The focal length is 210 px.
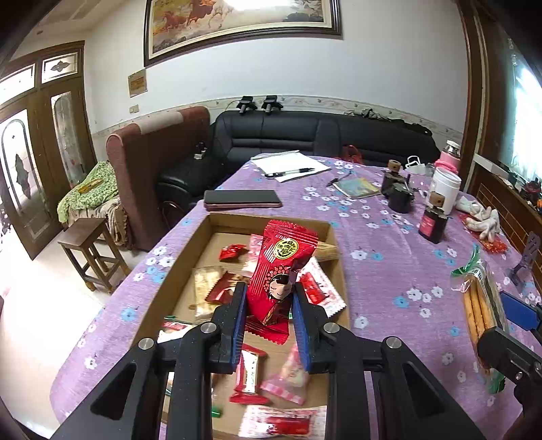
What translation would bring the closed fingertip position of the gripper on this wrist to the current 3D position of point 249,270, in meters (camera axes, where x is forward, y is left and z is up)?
(0.135, 0.024, -0.013)

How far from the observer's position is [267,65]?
1289 millimetres

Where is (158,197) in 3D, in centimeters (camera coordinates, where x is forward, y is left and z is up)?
(128.2, 75.6, 24.4)

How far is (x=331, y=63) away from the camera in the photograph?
3.828 ft

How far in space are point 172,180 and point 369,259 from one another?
1.23 m

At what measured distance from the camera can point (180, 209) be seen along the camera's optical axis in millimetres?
1276

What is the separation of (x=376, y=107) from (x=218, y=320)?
181.7 cm

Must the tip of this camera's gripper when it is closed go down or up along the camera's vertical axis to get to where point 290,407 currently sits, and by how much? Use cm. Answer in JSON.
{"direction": "down", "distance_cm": 12.6}

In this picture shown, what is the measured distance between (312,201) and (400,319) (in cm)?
30.7

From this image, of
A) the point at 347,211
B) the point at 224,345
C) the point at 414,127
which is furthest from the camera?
the point at 414,127

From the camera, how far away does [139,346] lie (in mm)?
62

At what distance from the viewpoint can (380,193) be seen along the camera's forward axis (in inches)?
18.92

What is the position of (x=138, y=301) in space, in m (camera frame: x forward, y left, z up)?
(0.230, 0.175, -0.092)

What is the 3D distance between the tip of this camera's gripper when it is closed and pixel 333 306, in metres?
0.11

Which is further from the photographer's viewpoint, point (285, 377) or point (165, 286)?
point (165, 286)

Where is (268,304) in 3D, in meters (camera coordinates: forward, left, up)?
(0.104, 0.000, -0.037)

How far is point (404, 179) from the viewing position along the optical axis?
0.44 metres

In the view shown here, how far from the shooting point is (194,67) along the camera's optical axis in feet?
4.52

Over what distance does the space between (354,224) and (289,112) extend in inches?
53.15

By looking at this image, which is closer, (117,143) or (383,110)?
(117,143)

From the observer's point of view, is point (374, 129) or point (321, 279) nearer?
point (321, 279)

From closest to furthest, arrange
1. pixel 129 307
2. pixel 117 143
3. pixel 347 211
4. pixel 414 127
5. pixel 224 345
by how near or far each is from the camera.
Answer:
pixel 224 345 → pixel 129 307 → pixel 347 211 → pixel 117 143 → pixel 414 127

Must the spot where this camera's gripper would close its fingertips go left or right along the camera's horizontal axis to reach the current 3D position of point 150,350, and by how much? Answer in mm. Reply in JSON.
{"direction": "left", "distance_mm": 44}

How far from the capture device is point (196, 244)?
11.92 inches

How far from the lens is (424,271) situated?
270mm

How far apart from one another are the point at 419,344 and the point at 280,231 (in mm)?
238

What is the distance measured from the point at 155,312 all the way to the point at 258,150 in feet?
4.69
